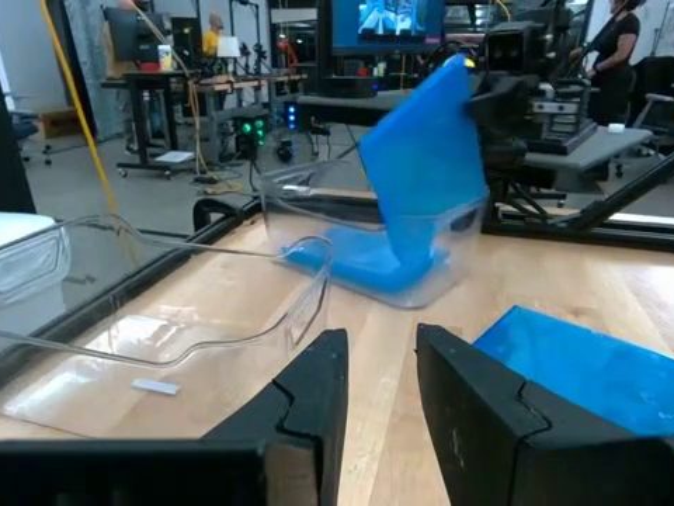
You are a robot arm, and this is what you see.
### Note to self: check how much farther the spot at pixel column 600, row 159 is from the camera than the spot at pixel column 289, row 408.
83.9 cm

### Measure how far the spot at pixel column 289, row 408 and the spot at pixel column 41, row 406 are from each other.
36.9 cm

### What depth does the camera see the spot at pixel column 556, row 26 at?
51.2 cm

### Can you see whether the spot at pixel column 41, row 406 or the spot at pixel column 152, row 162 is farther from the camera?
the spot at pixel column 152, row 162

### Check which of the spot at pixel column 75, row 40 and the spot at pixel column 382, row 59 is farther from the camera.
the spot at pixel column 75, row 40

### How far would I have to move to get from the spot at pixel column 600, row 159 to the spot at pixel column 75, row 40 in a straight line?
540.9 cm

